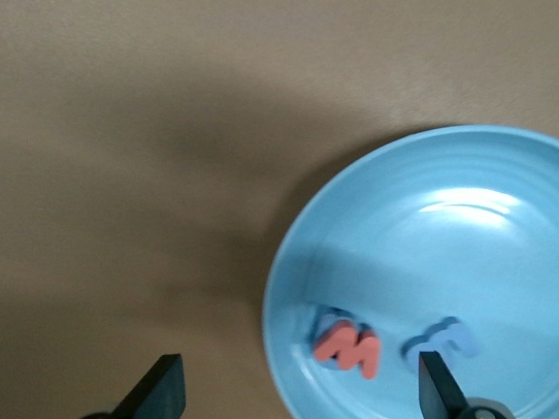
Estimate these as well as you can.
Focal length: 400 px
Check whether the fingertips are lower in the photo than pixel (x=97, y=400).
No
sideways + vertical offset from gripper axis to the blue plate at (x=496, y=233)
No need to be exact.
Right by 10 centimeters, then up by 4 centimeters
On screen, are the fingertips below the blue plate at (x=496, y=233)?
Yes
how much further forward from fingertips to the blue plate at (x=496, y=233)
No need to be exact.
5 centimeters
